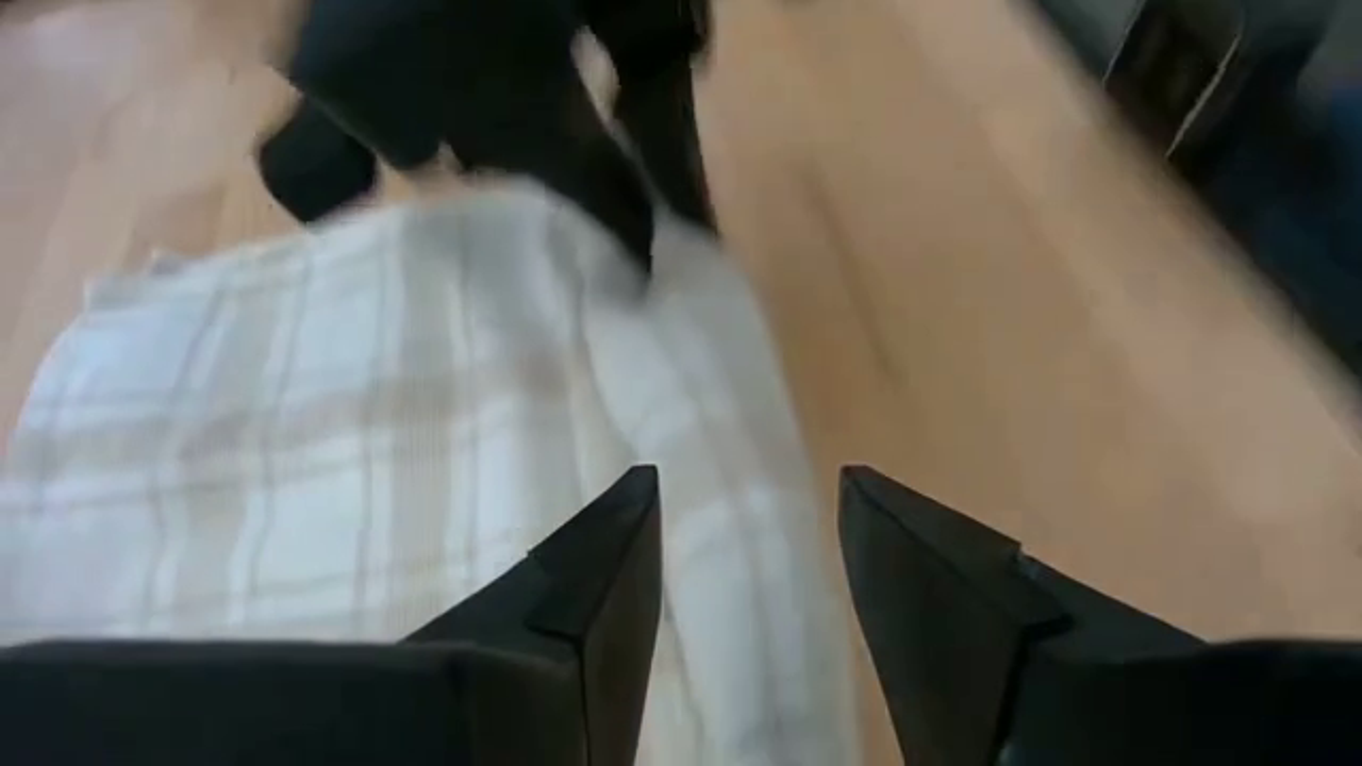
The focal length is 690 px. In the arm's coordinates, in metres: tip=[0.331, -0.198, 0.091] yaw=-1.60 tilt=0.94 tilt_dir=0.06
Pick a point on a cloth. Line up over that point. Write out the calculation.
Cloth: pixel (337, 403)
Going straight down, the gripper lands at: (767, 652)
Offset right in the image ≈ -0.155 m
Offset up in the image ≈ 0.094 m
Image right, in the arm's axes = (cos(yaw), sin(yaw)) = (cos(-1.60), sin(-1.60)) = (-0.029, -1.000)
Image up, in the arm's axes = (-sin(yaw), cos(yaw)) = (1.000, -0.029)
Move = offset right × image right + offset up × image up = -0.155 × (-0.029, -1.000) + 0.094 × (1.000, -0.029) = (0.098, 0.152) m
Goal = tip + move = (0.331, -0.198) + (0.098, 0.152) = (0.429, -0.046) m
Length of the move = √(0.098² + 0.152²) = 0.181 m
Lined up to begin with (within 0.02 m)? 0.181 ≥ 0.02, so no
